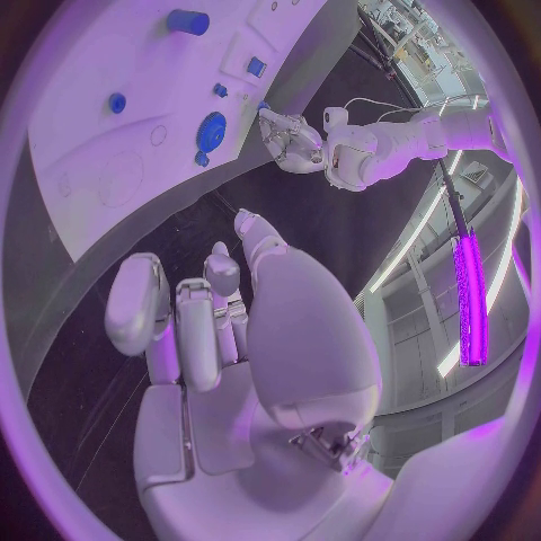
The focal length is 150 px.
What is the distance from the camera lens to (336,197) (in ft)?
2.90

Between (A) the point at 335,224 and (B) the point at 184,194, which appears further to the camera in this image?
(A) the point at 335,224

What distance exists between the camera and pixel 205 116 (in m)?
0.18

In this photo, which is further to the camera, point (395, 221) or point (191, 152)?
point (395, 221)

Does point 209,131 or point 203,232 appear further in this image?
point 203,232

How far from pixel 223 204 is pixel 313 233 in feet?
2.04

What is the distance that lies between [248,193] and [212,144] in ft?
2.54

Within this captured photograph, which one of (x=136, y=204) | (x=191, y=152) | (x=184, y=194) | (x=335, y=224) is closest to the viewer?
(x=136, y=204)

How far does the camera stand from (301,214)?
973mm

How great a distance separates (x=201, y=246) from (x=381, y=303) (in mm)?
2672

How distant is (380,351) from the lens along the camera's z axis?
5.255 ft

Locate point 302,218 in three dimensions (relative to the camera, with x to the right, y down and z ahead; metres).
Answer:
(0.255, -0.276, 0.982)

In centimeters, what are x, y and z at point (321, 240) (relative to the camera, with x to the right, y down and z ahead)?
(40.1, -16.1, 101.9)

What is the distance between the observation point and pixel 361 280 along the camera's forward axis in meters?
1.08

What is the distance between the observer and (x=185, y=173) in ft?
0.75

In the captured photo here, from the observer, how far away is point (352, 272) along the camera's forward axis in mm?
1071

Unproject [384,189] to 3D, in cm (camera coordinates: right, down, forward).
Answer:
(81.7, -43.3, 78.7)

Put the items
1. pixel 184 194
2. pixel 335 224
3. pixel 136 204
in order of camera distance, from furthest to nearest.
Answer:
pixel 335 224 → pixel 184 194 → pixel 136 204

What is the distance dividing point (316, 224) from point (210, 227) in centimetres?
68.3

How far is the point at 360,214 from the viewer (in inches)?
35.21

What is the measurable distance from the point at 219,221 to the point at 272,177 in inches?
15.82

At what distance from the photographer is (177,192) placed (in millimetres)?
244

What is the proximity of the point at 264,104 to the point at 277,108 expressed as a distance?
0.377 feet
